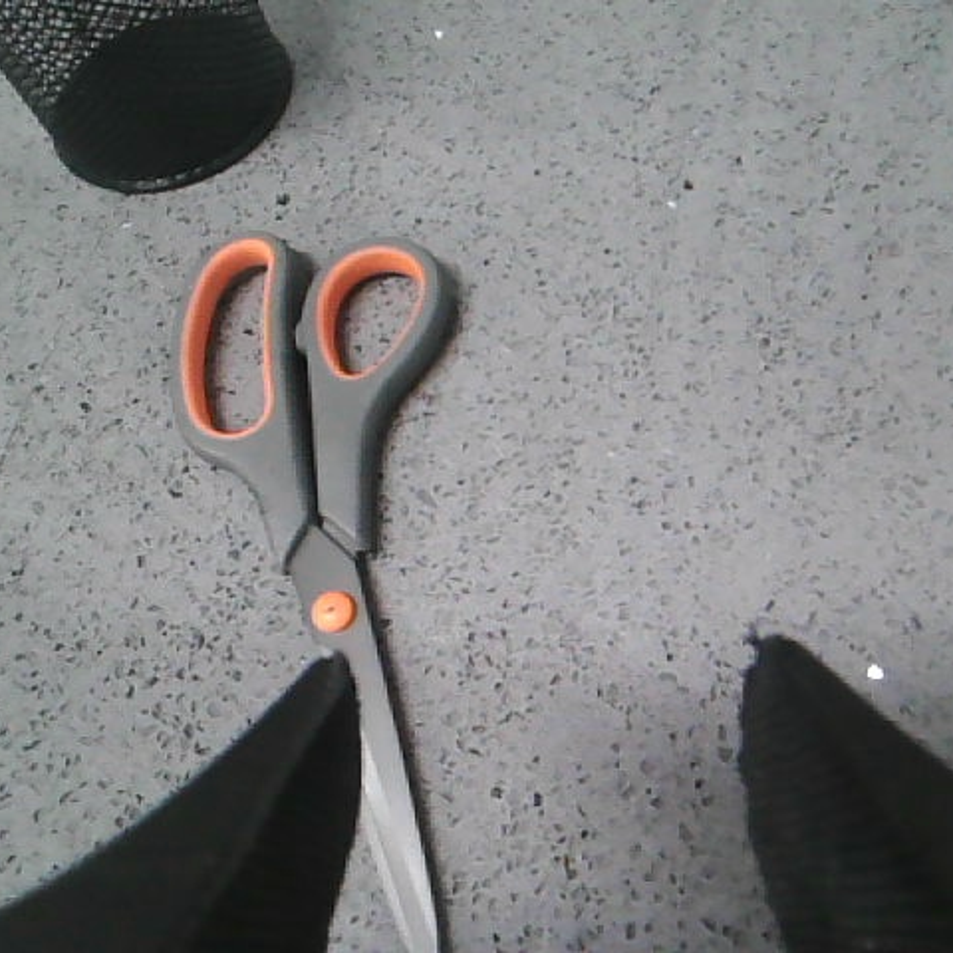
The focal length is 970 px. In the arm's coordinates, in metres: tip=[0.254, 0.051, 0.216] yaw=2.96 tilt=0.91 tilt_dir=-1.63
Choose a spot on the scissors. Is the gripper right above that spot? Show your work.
Scissors: pixel (308, 455)
Where the gripper would land: (645, 853)
Error right in the image ≈ -0.079 m
Error up in the image ≈ 0.099 m
Image right, in the arm's axes = (cos(yaw), sin(yaw)) = (cos(2.96), sin(2.96)) = (-0.984, 0.181)
Image up, in the arm's axes = (-sin(yaw), cos(yaw)) = (-0.181, -0.984)
Move = error right × image right + error up × image up = -0.079 × (-0.984, 0.181) + 0.099 × (-0.181, -0.984) = (0.060, -0.112) m
Goal = tip + move = (0.254, 0.051) + (0.060, -0.112) = (0.314, -0.061) m
Length of the move = √(0.060² + (-0.112)²) = 0.127 m
Lined up (within 0.02 m)? 0.127 ≥ 0.02, so no
